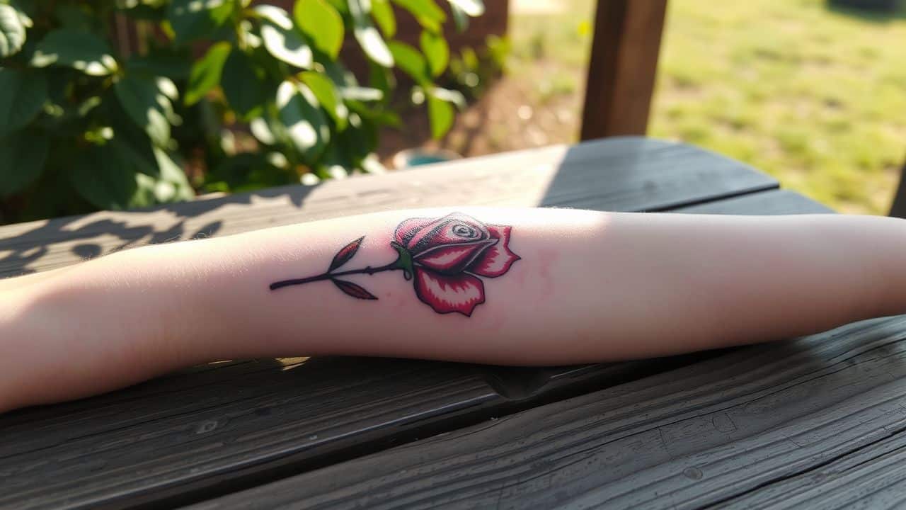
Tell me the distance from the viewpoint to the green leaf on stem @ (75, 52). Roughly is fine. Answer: Close to 97 cm.
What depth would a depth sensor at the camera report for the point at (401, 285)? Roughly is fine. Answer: The point at (401, 285) sits about 75 cm away.
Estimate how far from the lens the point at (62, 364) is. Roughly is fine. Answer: Estimated at 70 cm.
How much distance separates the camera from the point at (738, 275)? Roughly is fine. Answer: The depth is 75 cm.
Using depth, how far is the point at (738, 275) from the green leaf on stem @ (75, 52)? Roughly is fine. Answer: It's about 67 cm.
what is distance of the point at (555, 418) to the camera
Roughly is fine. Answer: Approximately 71 cm.
